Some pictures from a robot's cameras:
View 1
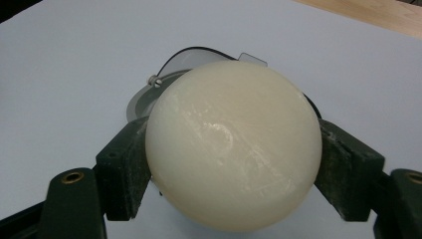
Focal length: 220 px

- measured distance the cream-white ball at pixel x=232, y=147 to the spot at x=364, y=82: 19.5cm.
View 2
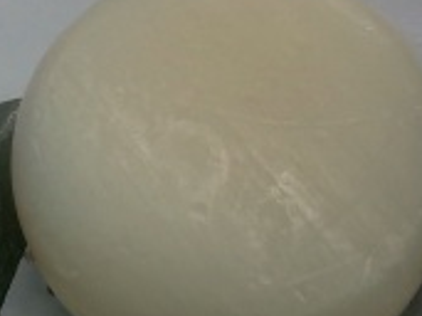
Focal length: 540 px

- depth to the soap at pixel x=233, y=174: 7.0cm.
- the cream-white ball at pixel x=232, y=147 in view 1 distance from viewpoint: 6.9cm.
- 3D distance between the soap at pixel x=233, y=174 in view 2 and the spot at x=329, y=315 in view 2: 2.0cm.
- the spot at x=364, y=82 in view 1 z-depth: 20.1cm.
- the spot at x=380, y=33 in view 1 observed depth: 23.1cm.
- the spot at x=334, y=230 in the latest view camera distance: 7.0cm.
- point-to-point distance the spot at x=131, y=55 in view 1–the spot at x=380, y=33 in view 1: 27.8cm.
